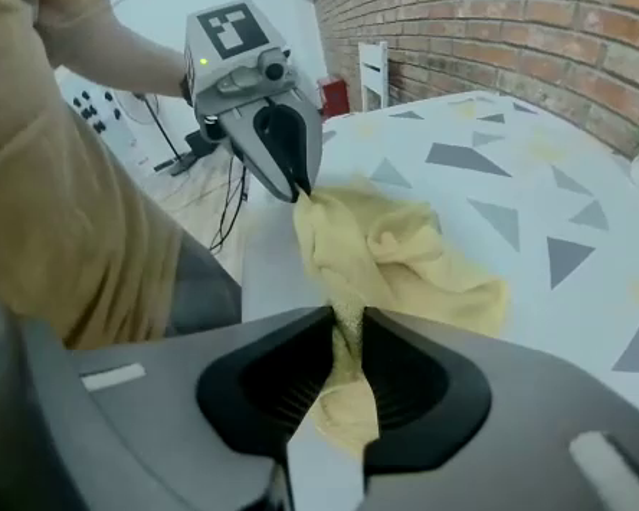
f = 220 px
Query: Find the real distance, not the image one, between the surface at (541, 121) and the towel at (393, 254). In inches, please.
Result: 17.1
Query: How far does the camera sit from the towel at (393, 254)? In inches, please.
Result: 6.5
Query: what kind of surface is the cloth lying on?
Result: a white table with a triangle pattern
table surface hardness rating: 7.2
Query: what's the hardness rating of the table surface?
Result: it's 7.2
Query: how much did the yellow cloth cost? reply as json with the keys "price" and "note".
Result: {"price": null, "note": "can't tell the price from the photo"}
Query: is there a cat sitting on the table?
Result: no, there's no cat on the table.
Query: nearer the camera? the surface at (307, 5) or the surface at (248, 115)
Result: surface at (248, 115)
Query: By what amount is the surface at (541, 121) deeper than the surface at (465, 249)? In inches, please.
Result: 2.3
